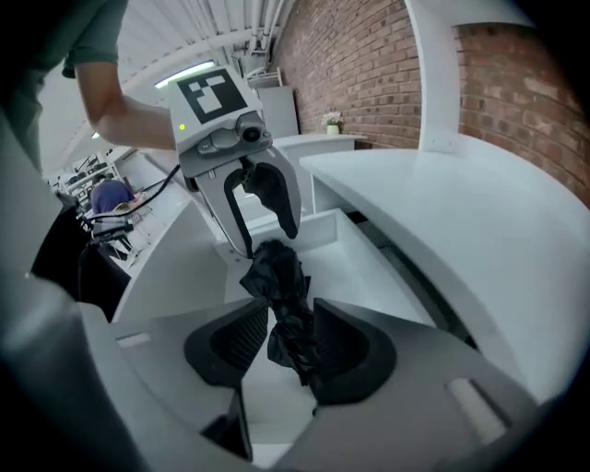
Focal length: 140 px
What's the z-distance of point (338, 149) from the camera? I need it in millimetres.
About 773 millimetres.
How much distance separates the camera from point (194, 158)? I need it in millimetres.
Looks like 111 millimetres.
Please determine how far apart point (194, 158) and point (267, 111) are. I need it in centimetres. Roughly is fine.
About 221 centimetres, straight-line.
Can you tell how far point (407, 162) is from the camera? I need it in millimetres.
I'd say 204 millimetres.
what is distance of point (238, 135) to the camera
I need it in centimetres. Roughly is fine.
The depth is 12 centimetres.
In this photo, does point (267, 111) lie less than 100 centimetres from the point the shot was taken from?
no
